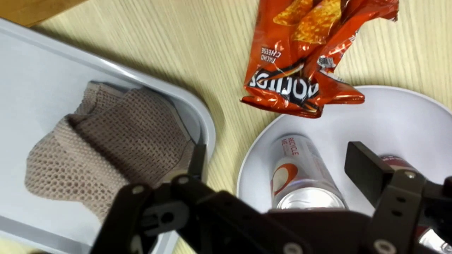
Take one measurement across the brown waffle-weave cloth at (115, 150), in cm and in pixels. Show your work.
Real span ≈ 12.3 cm
Endpoints: (73, 200), (162, 97)
Span in pixels = sqrt((162 - 73)^2 + (200 - 97)^2) = 136 px
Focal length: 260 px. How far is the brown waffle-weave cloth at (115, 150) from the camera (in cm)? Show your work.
Depth = focal length * real span / span in pixels = 260 * 12.3 / 136 = 23.5 cm
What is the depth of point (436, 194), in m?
0.104
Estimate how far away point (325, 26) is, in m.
0.199
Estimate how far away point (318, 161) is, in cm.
23.8
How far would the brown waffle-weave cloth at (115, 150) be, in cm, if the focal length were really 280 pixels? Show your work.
Depth = focal length * real span / span in pixels = 280 * 12.3 / 136 = 25.3 cm
